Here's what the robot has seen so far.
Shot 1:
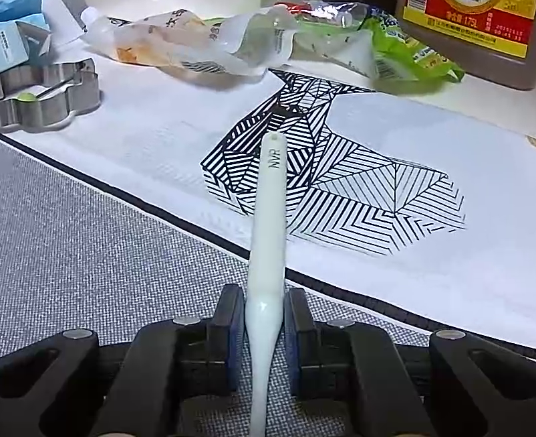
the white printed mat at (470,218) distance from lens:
8.2 inches.
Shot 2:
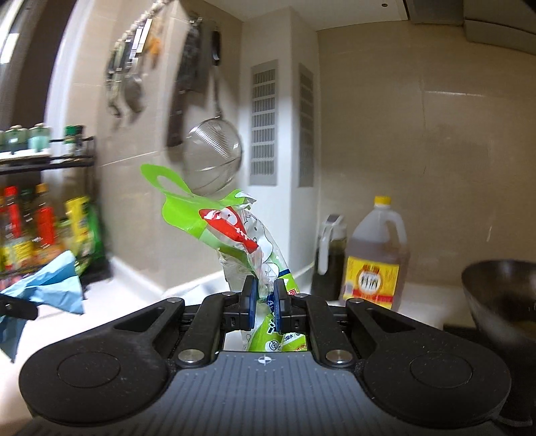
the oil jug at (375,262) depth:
18.7 inches.
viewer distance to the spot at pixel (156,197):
18.3 inches.
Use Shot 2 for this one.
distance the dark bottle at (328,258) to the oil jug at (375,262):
4.4 inches.
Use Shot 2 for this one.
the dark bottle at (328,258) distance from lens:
21.7 inches.
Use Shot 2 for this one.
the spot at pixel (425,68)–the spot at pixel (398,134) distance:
7.9 inches.
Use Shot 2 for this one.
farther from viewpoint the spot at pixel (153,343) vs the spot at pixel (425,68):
The spot at pixel (425,68).
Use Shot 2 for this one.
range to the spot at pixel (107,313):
16.6 inches.
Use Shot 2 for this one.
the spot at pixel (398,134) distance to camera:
20.5 inches.
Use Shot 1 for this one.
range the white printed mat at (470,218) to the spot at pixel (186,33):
8.1 inches.
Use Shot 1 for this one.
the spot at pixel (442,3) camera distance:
14.9 inches.
